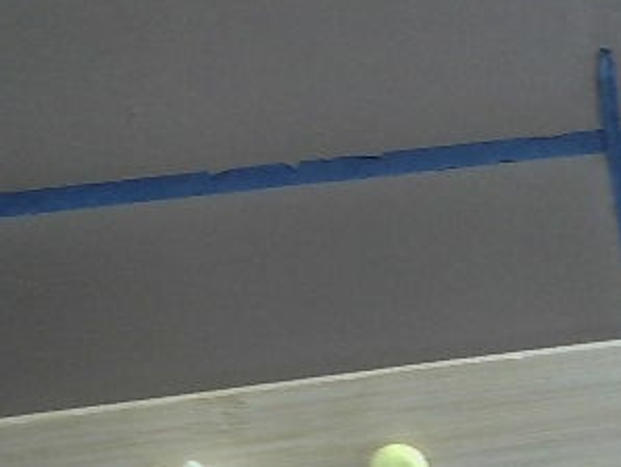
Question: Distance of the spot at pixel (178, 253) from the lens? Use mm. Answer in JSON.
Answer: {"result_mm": 387}

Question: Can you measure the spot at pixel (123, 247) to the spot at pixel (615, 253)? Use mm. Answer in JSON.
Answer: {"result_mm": 201}

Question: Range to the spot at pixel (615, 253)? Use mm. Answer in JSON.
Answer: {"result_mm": 402}

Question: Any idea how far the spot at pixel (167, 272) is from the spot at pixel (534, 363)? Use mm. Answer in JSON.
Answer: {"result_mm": 149}

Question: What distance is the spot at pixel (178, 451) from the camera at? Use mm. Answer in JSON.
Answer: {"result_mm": 359}

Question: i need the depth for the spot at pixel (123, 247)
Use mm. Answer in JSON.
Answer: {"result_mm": 385}

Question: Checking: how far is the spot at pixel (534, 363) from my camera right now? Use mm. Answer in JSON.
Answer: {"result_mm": 376}

